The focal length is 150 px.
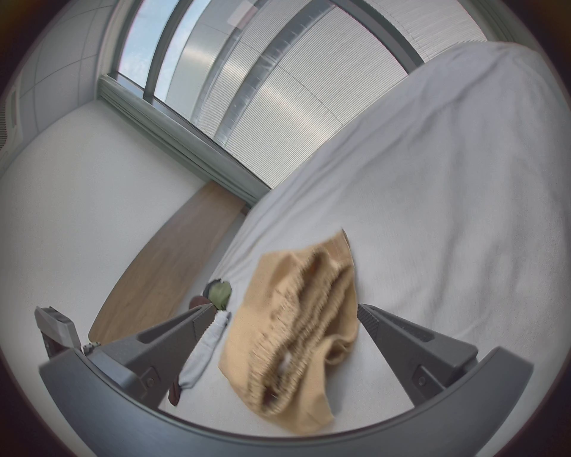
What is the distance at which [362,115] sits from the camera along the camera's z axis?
58.1 centimetres

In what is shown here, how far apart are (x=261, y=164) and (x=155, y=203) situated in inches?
35.41

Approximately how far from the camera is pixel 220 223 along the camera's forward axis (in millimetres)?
1168

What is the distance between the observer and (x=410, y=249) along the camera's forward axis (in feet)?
0.414

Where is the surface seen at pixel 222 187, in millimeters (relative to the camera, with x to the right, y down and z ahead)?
(-570, -371, 1323)

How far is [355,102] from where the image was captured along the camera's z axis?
73.7 cm

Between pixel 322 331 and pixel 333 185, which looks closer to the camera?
pixel 322 331

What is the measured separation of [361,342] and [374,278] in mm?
65

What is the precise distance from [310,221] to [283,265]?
0.144 m

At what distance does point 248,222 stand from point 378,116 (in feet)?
3.089

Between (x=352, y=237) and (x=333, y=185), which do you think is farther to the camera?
(x=333, y=185)

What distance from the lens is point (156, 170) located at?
1047 mm

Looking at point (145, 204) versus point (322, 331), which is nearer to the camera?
point (322, 331)

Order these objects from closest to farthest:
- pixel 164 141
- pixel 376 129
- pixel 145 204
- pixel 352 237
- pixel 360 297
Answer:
pixel 360 297, pixel 352 237, pixel 376 129, pixel 145 204, pixel 164 141

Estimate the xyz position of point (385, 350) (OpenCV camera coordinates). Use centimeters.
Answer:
(5.1, 6.1, 5.6)

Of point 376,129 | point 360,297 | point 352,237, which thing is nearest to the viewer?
point 360,297

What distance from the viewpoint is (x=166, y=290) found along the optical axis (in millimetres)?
744

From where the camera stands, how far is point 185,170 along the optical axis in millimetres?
1227

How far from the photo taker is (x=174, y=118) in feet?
3.292

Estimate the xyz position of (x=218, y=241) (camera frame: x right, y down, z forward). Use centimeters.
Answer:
(-49.4, 9.7, 109.7)

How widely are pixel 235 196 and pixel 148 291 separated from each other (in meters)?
1.009

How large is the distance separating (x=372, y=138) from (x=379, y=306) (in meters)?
0.408

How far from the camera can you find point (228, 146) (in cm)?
117.3
